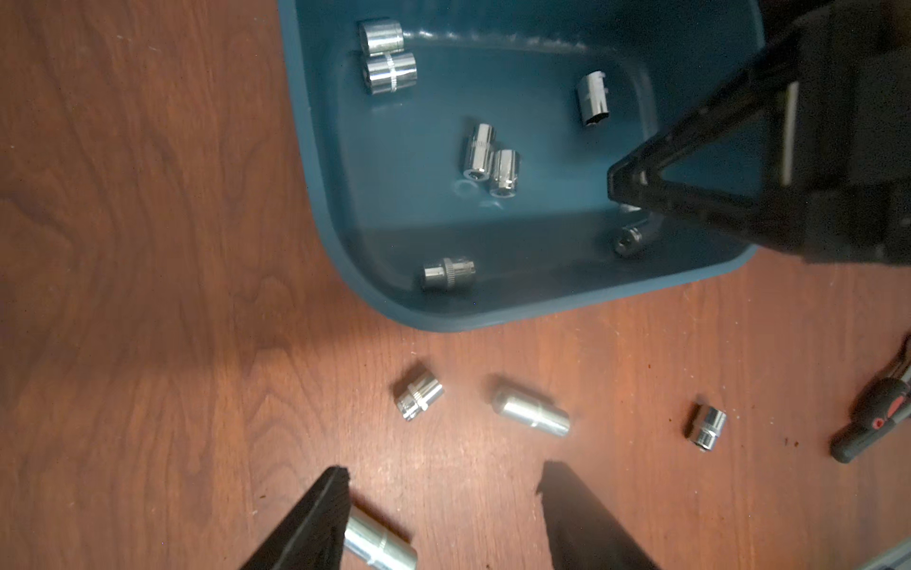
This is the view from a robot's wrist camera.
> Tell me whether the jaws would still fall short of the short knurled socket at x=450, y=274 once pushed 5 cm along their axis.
Yes.
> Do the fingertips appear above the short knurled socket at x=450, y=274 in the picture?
No.
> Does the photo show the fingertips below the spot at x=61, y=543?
No.
